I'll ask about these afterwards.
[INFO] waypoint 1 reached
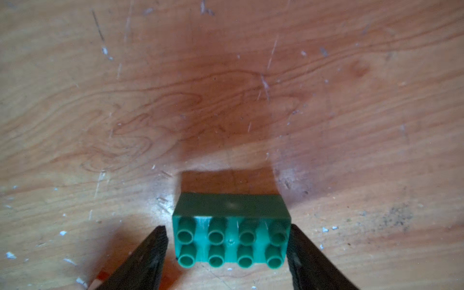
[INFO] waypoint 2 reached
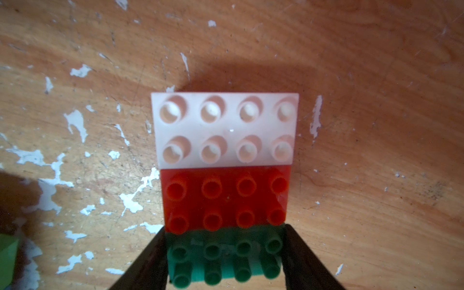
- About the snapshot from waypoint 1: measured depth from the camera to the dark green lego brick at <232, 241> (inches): 3.6
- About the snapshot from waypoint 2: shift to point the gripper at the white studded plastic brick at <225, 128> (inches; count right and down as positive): -0.1, -2.3
